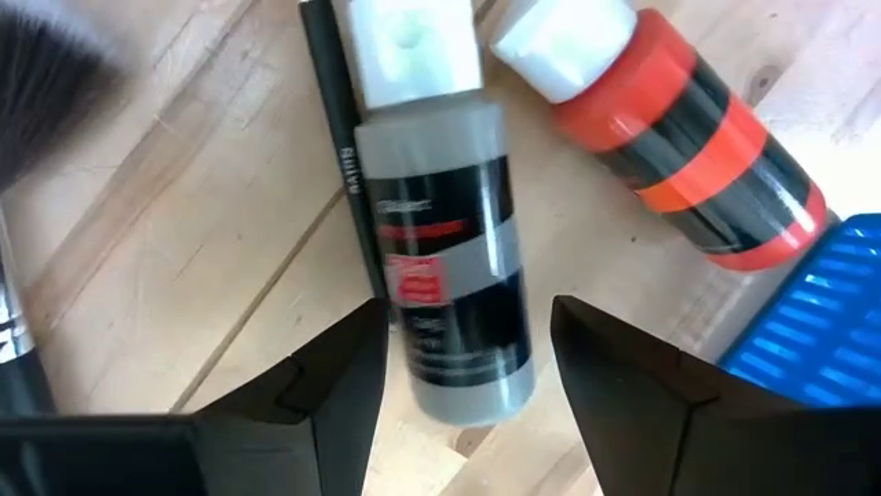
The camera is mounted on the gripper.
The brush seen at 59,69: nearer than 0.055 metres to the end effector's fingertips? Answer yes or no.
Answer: no
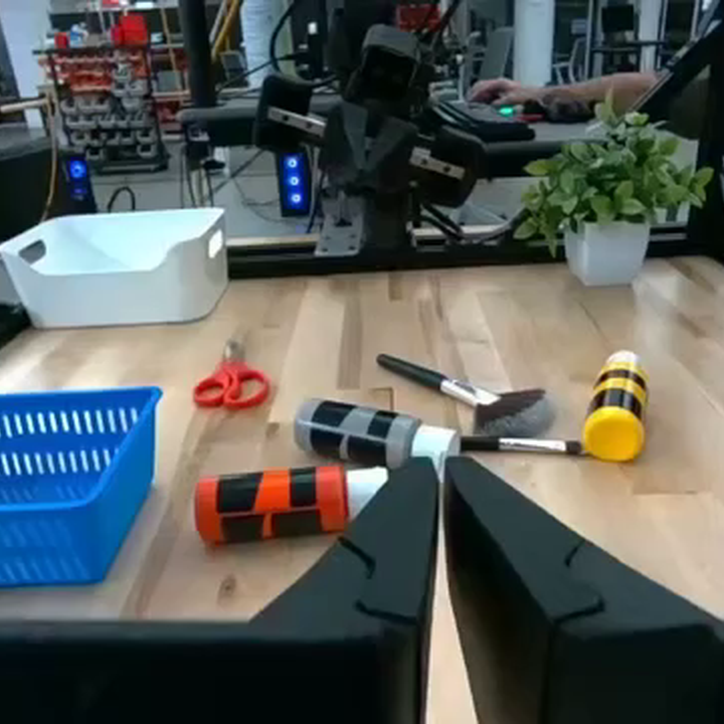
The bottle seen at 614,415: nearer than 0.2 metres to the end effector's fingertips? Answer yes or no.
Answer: no
